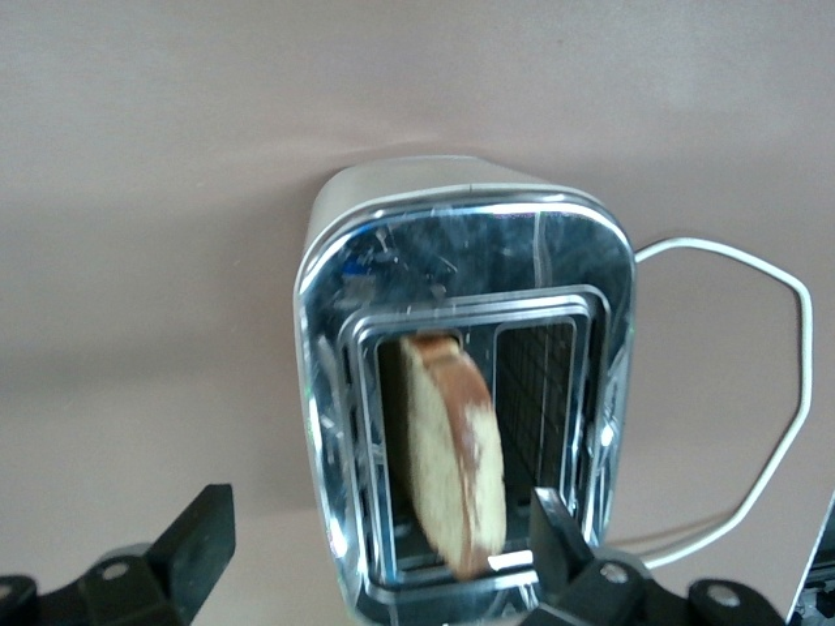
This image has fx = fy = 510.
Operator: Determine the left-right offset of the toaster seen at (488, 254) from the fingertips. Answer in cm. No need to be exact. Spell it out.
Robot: Right by four centimetres.
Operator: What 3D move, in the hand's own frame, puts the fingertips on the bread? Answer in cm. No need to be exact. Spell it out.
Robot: Right by two centimetres, up by one centimetre and forward by three centimetres.
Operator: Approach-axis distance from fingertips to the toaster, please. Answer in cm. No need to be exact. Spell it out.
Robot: Five centimetres.
